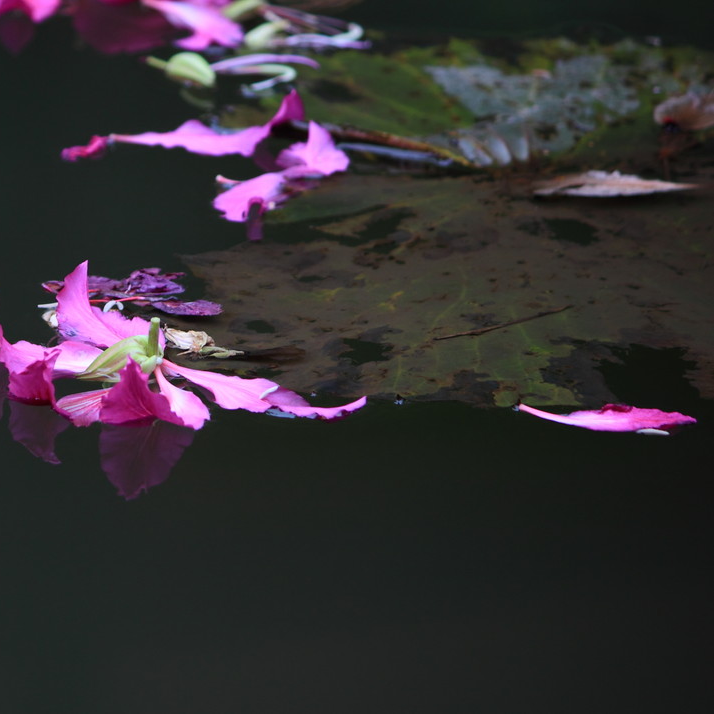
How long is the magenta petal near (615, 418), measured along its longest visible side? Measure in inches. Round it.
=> 2 inches.
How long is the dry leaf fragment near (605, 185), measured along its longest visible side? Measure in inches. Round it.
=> 2 inches.
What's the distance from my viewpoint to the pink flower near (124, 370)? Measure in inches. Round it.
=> 14 inches.
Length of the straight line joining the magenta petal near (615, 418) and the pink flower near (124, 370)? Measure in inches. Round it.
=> 5 inches.
